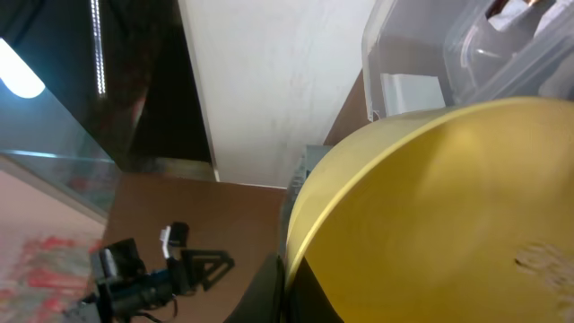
Q: What's the distance from my viewpoint to the surface at (308, 139), in inches? Round it. Answer in JSON.
A: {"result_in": 37}
Q: Which of the two, the surface at (142, 244) or the surface at (494, 72), is further from the camera? Answer in JSON.
A: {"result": "surface at (142, 244)"}
Q: I'd like the distance from the camera to the surface at (126, 87). Report lengths in inches. Round it. Answer in JSON.
A: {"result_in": 30}
